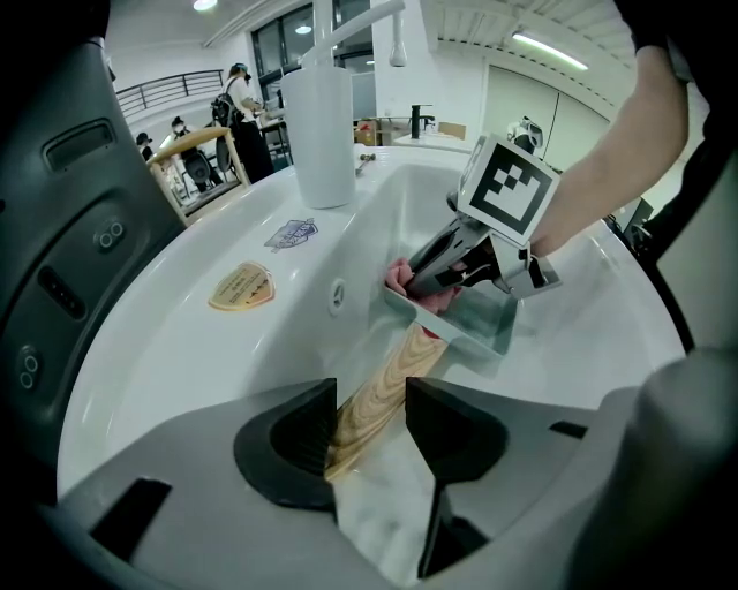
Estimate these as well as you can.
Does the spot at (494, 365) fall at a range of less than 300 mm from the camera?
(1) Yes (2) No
(1)
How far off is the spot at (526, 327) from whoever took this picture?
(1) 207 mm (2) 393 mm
(1)
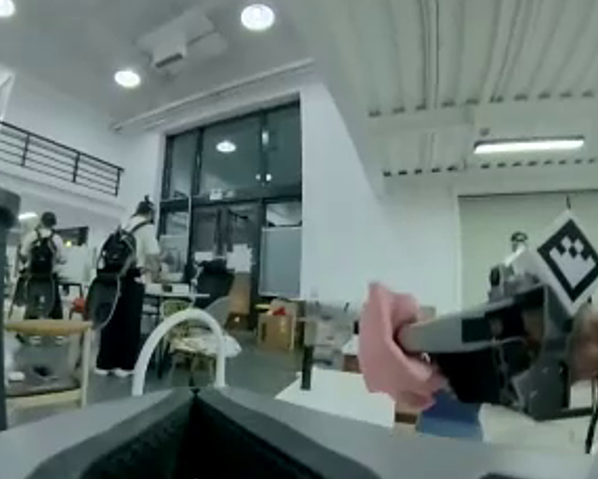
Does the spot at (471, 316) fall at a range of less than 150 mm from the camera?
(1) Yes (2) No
(2)
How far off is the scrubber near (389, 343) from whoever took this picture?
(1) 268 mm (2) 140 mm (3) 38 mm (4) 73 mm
(1)
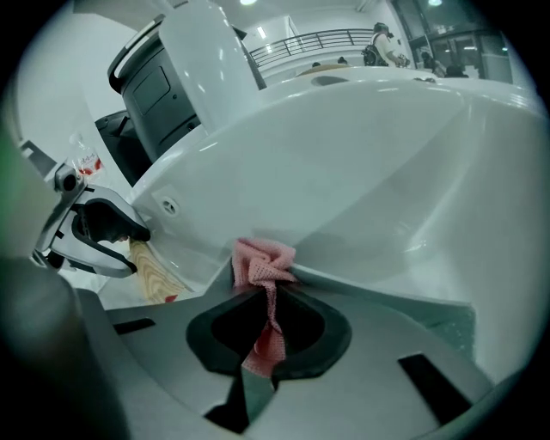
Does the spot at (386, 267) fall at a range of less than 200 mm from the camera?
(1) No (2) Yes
(2)
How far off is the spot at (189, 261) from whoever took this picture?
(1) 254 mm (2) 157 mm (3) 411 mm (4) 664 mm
(2)
